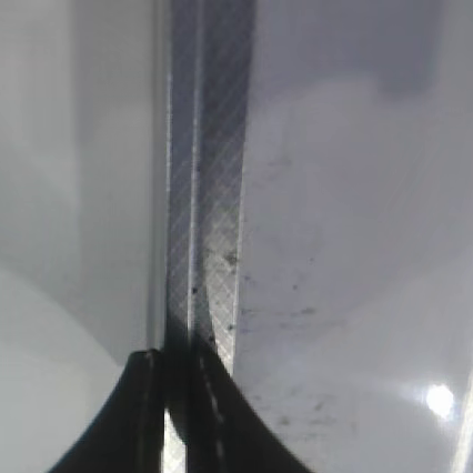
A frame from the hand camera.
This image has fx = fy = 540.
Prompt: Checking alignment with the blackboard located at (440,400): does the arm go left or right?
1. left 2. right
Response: 2

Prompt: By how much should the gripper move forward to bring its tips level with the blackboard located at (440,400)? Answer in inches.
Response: 0.4 inches

